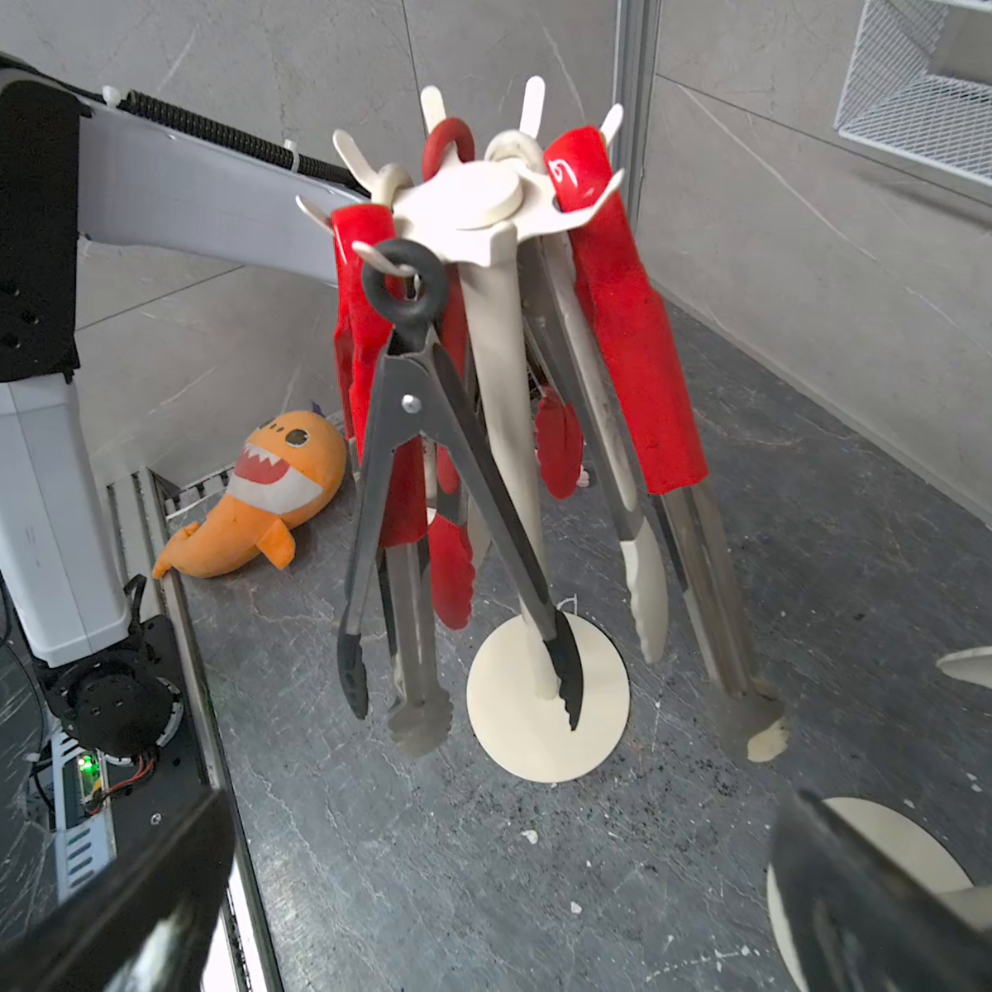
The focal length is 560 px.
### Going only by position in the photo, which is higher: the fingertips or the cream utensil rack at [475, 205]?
The cream utensil rack at [475, 205]

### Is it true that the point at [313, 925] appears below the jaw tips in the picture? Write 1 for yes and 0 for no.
1

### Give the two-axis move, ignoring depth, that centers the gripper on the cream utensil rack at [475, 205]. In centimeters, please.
Left 1.2 cm / up 8.6 cm

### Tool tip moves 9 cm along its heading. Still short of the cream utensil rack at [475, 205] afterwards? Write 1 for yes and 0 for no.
1

